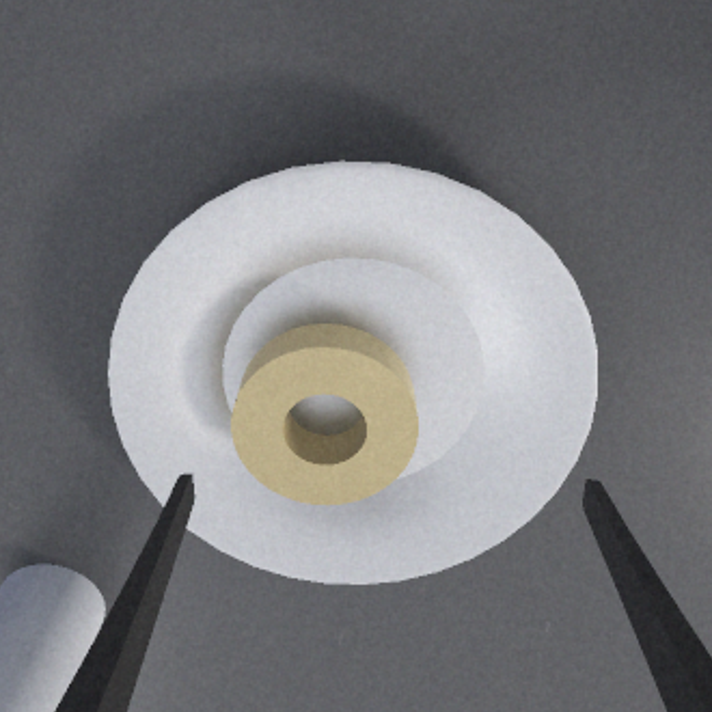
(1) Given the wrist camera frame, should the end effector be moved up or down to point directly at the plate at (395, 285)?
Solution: up
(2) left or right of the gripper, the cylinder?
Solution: left
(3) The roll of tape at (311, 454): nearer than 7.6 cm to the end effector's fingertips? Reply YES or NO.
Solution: NO.
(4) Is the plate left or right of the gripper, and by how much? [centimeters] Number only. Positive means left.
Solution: -0.6
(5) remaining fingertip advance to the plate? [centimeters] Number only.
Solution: 9.7
